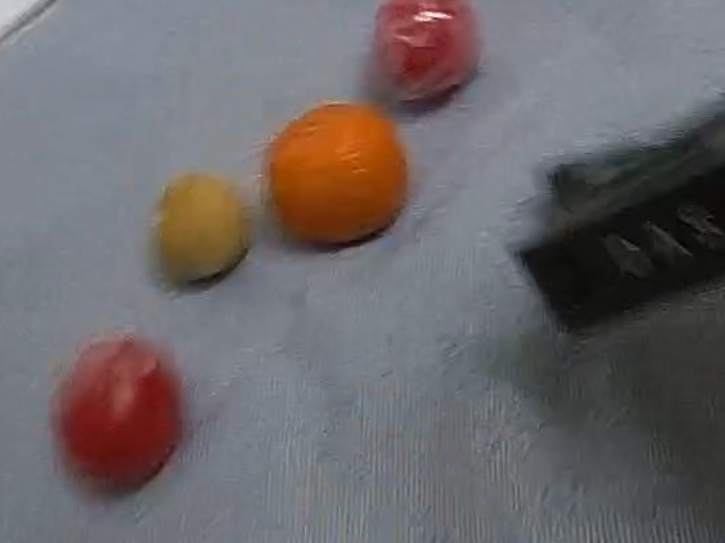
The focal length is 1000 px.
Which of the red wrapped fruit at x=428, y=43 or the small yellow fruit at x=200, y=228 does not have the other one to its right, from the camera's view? the red wrapped fruit
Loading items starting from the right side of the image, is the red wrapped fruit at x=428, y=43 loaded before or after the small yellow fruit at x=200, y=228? before
